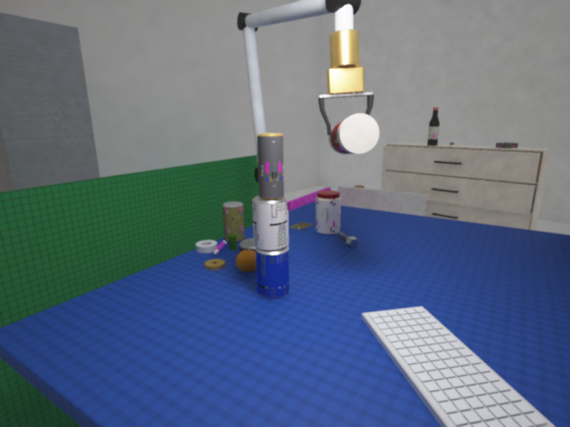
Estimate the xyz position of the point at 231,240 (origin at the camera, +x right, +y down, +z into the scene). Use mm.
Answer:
(-161, 82, 1057)

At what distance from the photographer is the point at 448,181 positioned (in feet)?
6.924

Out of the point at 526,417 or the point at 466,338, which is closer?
the point at 526,417

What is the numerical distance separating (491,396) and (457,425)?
0.082 meters

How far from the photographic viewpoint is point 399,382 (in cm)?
52.6

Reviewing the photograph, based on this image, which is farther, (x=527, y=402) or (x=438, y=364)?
(x=438, y=364)

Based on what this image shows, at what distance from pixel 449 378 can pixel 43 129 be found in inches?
96.19

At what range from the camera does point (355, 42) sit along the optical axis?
0.770m

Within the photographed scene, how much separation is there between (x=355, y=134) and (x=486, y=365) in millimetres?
446

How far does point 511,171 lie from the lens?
1873 millimetres

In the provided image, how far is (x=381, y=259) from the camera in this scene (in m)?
0.986

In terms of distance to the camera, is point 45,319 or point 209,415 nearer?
point 209,415

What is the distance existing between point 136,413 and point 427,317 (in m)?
0.514

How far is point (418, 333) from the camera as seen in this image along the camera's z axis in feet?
2.023

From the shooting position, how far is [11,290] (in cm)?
96.9

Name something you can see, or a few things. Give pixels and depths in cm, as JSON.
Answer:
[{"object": "gear", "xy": [214, 264], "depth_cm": 94.0}, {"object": "can", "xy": [271, 166], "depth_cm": 70.7}]

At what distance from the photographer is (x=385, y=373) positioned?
0.544 metres

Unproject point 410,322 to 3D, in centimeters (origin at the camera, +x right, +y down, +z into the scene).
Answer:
(23.1, 20.1, 65.1)
